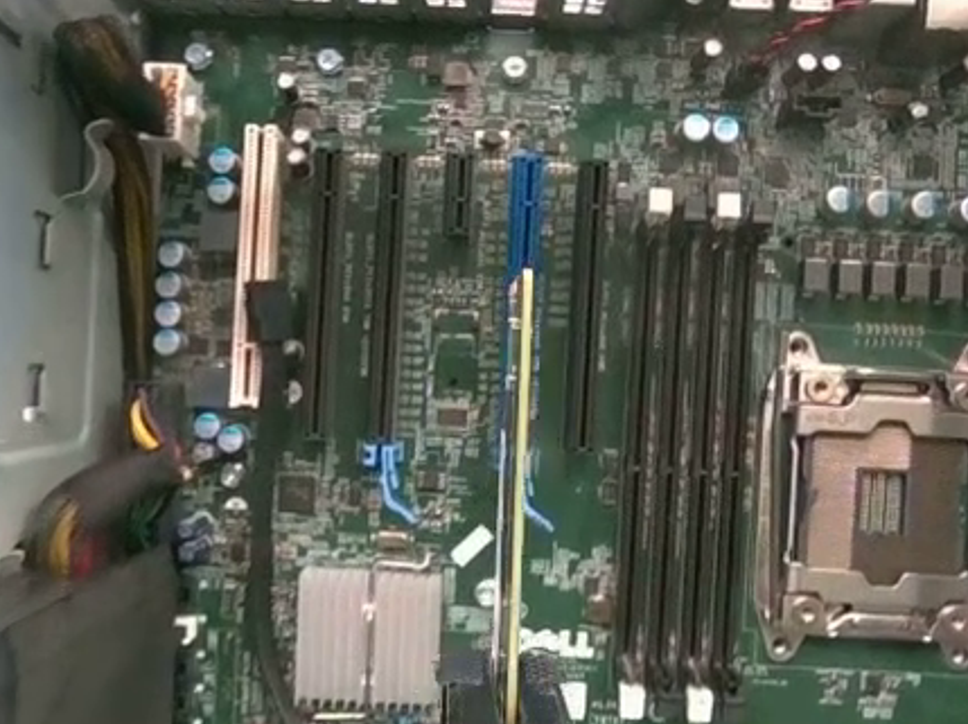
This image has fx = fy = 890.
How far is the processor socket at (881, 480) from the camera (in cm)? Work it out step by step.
Physical size: about 8.3 cm
Opposite edges: (877, 639), (885, 370)
Size in the image = sqrt((885 - 877)^2 + (639 - 370)^2) = 269 px
Distance = focal length * physical size / size in the image = 890 * 8.3 / 269 = 27.5 cm
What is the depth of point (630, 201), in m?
0.278
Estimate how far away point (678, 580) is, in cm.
27.5
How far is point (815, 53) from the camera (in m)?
0.278
